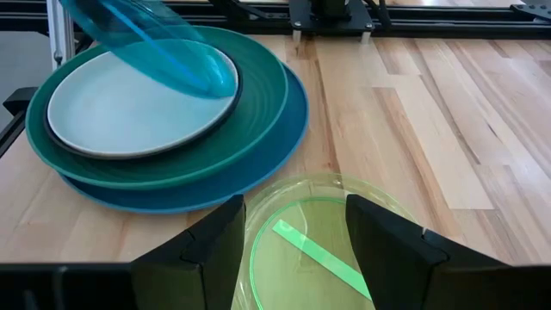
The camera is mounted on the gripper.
Robot, how far forward along the gripper's pointing direction is the blue plate near column 285, row 138 from your fingertips? Not visible? Then just say 'absent'.
=> 16.4 cm
Locate a teal plate with one point. Not visible? Then just say 'absent'.
=> column 259, row 104
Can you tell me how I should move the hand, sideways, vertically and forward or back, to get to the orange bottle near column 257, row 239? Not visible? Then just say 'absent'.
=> absent
Give a pixel on the white plate, and its distance along the optical axis in centimeters. Not visible? Then just say 'absent'.
=> column 129, row 104, 29.3 cm
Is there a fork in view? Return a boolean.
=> false
At which pixel can you see the lime-green plate, and how far away, in centimeters? Not visible? Then just say 'absent'.
=> column 323, row 237, 22.6 cm
